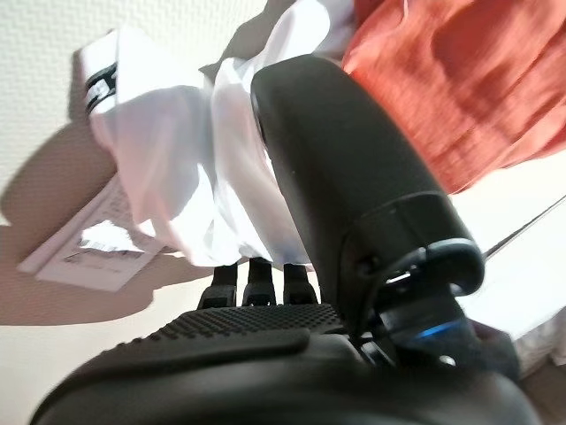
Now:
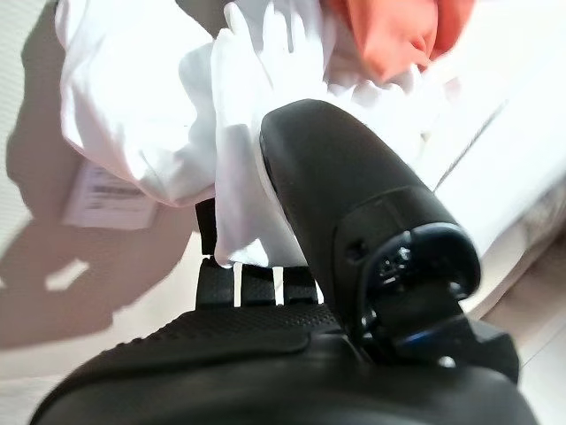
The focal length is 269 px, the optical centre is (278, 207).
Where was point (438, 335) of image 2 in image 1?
on the gripper
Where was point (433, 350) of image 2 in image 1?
on the gripper
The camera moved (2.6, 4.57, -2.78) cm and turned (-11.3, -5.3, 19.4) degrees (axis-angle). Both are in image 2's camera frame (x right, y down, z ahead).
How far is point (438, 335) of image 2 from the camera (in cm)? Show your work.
Match in image 1: it moves with the camera, so can't triangulate
Depth by eye ≈ 4.7 cm
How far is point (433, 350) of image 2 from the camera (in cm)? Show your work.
Match in image 1: it moves with the camera, so can't triangulate
Depth by eye ≈ 4.7 cm
